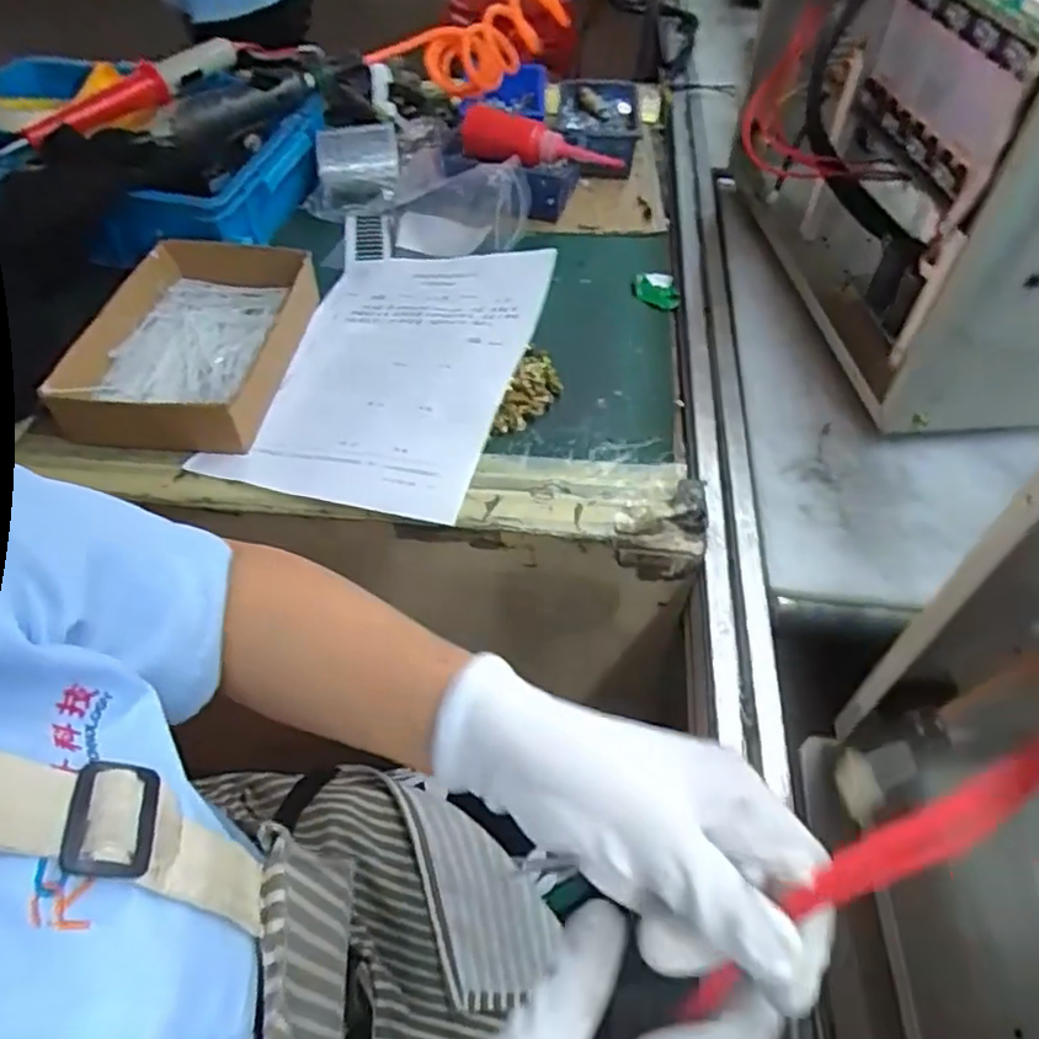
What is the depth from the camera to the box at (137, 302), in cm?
59.0
